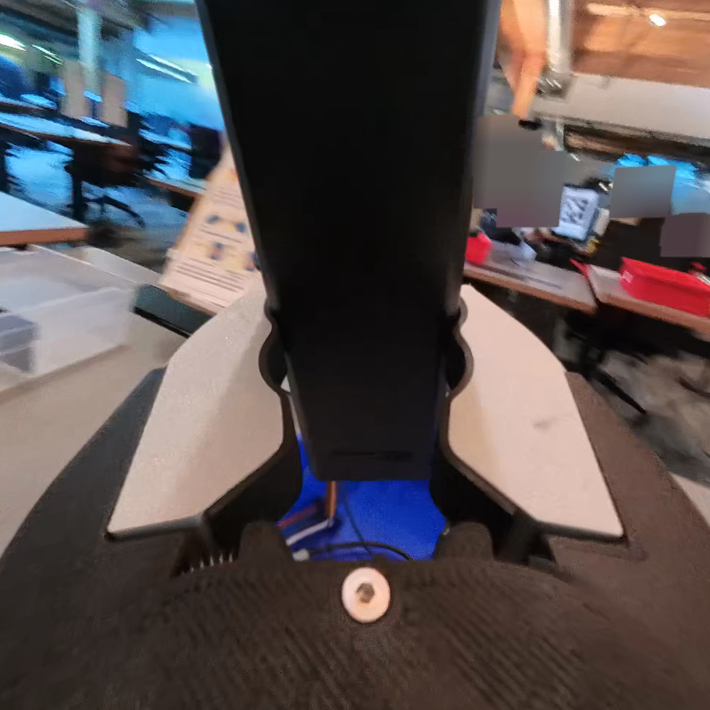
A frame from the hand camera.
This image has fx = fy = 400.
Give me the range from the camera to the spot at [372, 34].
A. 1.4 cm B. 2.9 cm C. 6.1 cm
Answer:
C
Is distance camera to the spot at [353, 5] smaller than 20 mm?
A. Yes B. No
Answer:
B
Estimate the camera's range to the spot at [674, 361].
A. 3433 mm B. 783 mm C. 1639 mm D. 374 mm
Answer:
A
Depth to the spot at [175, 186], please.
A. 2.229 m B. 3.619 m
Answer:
A
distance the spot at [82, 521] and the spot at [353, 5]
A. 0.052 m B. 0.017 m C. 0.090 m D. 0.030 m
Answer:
C
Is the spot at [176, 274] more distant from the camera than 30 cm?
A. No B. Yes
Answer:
B
